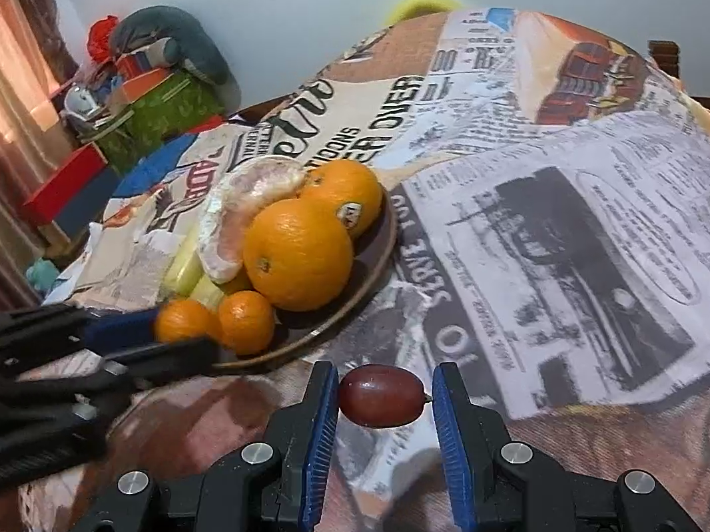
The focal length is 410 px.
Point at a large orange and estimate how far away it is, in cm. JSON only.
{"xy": [298, 251], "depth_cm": 21.5}
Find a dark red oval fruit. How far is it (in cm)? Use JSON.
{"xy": [376, 395], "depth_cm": 11.9}
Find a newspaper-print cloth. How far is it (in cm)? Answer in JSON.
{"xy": [617, 289], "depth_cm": 20.8}
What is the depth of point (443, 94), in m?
0.462
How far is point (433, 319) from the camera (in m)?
0.215
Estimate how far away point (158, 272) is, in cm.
34.1
